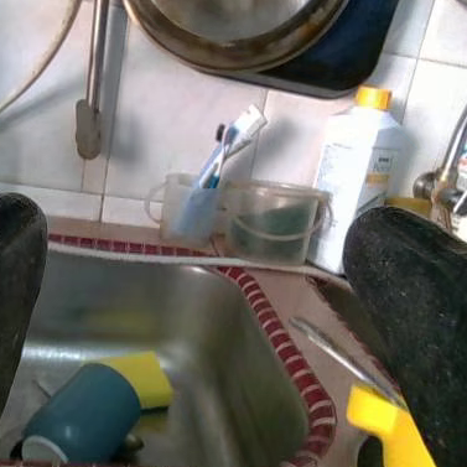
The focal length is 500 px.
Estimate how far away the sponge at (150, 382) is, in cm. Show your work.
True size ≈ 8.0 cm
Opposite edges: (124, 355), (170, 403)
Size in the image = √((170 − 124)² + (403 − 355)²) = 66 px
Depth = focal length × true size ÷ size in the image = 500 × 8.0 ÷ 66 = 60.6 cm
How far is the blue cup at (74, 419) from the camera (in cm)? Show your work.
True size ≈ 7.8 cm
Opposite edges: (52, 397), (112, 456)
Size in the image = √((112 − 52)² + (456 − 397)²) = 84 px
Depth = focal length × true size ÷ size in the image = 500 × 7.8 ÷ 84 = 46.4 cm
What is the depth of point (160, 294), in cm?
61.1
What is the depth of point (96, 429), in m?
0.45
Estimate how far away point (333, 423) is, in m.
0.35
